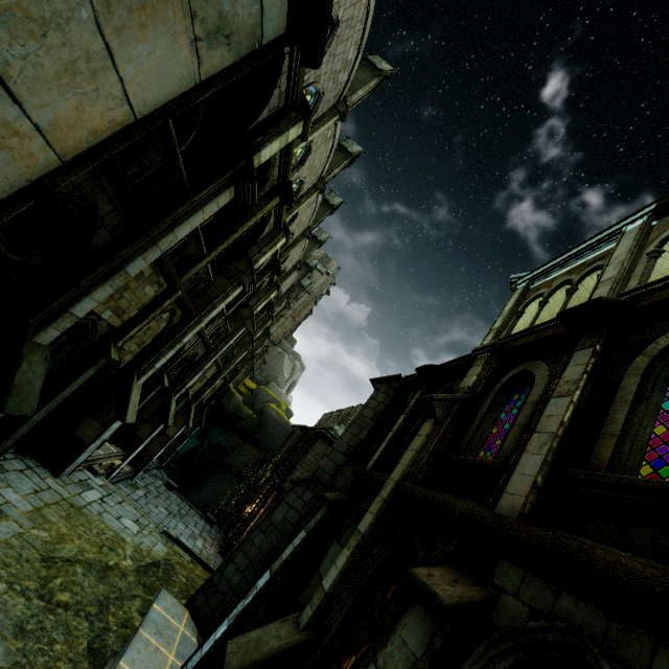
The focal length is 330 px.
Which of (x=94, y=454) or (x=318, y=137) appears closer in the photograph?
(x=94, y=454)

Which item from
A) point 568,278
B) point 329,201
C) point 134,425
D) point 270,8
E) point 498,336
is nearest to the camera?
point 270,8

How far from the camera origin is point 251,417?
1332 inches

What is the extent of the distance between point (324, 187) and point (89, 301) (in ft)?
63.3

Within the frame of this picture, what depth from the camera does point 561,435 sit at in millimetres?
3924

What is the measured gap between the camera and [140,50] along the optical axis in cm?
196

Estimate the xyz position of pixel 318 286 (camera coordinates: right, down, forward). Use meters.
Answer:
(-2.48, -7.28, 51.19)

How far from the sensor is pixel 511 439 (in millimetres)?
4898

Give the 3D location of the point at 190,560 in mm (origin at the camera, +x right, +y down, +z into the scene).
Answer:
(-5385, 8478, 12531)

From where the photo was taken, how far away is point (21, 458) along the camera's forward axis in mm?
10148

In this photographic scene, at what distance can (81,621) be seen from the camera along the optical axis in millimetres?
6781

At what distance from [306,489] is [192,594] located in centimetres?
470

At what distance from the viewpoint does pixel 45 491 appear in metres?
9.62

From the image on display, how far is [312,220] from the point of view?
28.3 metres

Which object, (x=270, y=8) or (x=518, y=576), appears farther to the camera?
(x=518, y=576)

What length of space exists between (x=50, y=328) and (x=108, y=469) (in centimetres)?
1170

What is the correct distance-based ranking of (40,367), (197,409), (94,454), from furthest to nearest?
(197,409), (94,454), (40,367)

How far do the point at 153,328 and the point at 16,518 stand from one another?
5.91 metres

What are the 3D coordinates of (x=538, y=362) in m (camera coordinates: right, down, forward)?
(3.51, 0.48, 5.75)

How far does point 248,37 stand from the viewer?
2.51 m

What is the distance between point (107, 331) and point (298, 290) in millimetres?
37670

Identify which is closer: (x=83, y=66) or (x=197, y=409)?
(x=83, y=66)

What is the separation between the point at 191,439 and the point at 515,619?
36485mm
